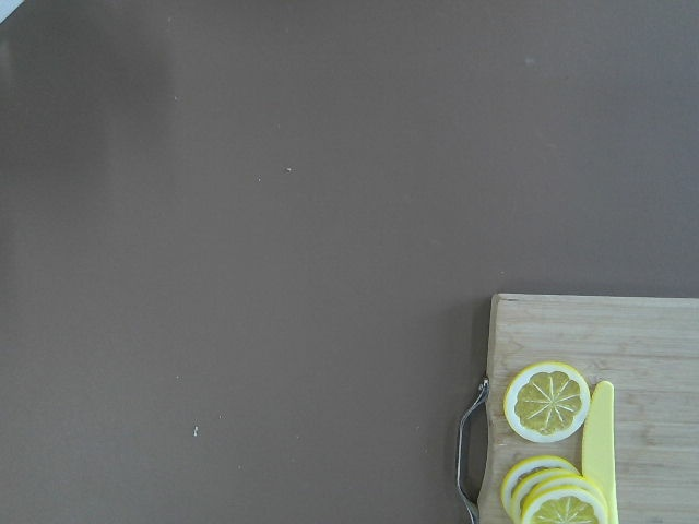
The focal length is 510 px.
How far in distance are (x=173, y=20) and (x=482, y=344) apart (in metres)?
0.309

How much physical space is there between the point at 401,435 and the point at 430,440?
0.022 metres

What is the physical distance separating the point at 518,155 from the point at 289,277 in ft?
0.588

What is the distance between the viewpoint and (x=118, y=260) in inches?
14.35

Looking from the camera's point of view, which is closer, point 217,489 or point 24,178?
point 24,178

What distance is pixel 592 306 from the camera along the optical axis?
34.3 centimetres

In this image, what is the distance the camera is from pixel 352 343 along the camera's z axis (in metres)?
0.368

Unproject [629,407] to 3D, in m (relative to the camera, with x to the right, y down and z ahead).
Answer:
(0.194, 0.099, 0.352)

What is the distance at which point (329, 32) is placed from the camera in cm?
33.8

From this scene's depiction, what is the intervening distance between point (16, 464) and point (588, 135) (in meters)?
0.486

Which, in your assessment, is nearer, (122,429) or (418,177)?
(418,177)

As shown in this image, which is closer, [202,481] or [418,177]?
[418,177]

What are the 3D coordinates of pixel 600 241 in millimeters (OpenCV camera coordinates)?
(174, -16, 353)

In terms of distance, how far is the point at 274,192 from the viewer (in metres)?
0.355

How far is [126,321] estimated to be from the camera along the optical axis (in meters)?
0.371

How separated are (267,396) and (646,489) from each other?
0.917 feet

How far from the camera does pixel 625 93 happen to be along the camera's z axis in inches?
13.32

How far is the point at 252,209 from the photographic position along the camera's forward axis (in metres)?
0.356

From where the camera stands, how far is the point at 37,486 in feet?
1.287

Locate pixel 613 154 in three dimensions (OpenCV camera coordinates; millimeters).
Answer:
(179, -75, 344)
